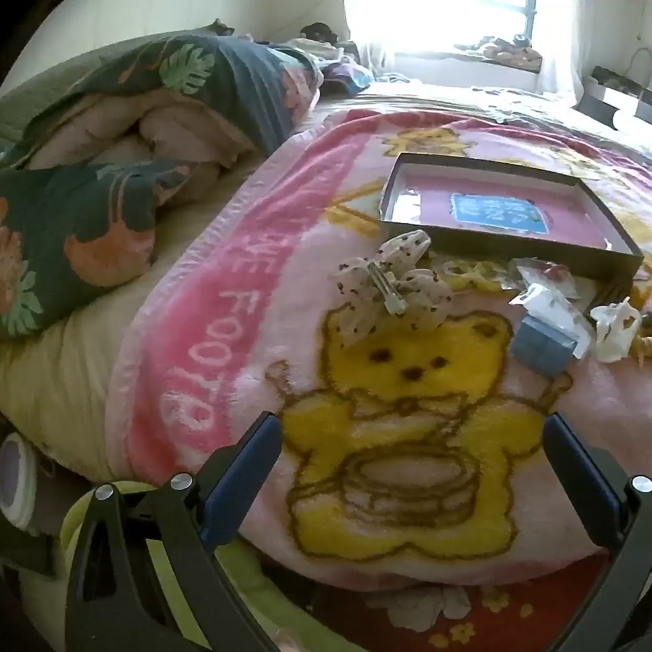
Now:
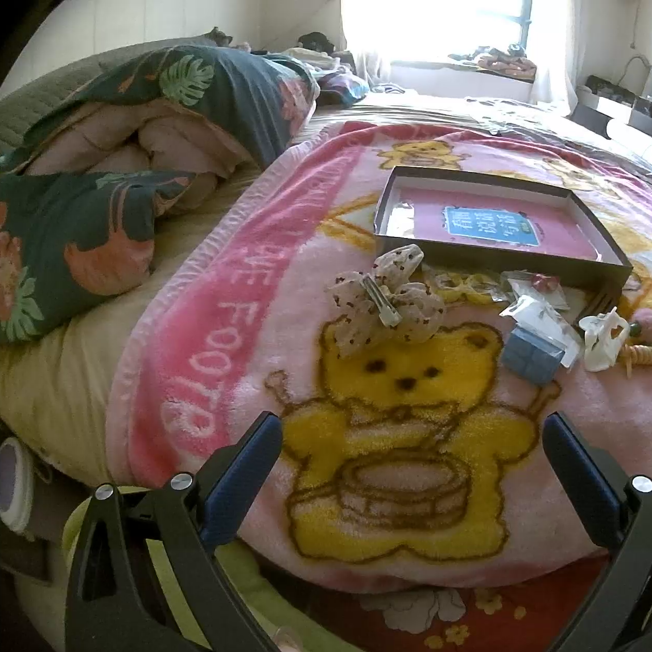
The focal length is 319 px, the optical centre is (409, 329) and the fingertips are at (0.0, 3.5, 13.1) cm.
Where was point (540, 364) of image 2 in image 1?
[552, 354]
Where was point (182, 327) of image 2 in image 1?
[182, 317]
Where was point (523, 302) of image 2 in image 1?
[533, 291]
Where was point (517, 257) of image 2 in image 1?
[526, 244]
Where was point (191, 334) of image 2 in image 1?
[192, 324]
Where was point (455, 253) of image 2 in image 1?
[462, 239]
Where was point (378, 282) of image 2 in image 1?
[383, 268]
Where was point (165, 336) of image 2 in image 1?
[166, 326]
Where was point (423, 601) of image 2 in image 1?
[428, 598]
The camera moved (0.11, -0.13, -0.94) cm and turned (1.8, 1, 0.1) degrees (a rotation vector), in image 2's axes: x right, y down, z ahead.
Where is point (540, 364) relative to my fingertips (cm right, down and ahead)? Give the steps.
Match in image 1: (552, 354)
Lens distortion: small
Without the rotation = (552, 354) rotated by (-1.8, -1, -0.1) degrees = (546, 364)
Shift in x = 546 - 540 = 6 px, too small to triangulate
Estimated depth ≈ 21.6 cm
Right of the camera ≈ 9.4 cm
Down from the camera ≈ 2.5 cm
Offset = (right, down, depth) - fingertips = (9.4, 2.5, 21.6) - (0.0, 3.5, 13.1) = (9.4, -1.0, 8.5) cm
Between the fingers? no
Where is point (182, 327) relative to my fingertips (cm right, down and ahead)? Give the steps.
Match in image 1: (182, 317)
Lens distortion: too large to triangulate
Estimated depth ≈ 24.9 cm
Right of the camera ≈ -21.8 cm
Down from the camera ≈ -0.2 cm
Offset = (right, down, depth) - fingertips = (-21.8, -0.2, 24.9) - (0.0, 3.5, 13.1) = (-21.8, -3.7, 11.8) cm
Between the fingers? no
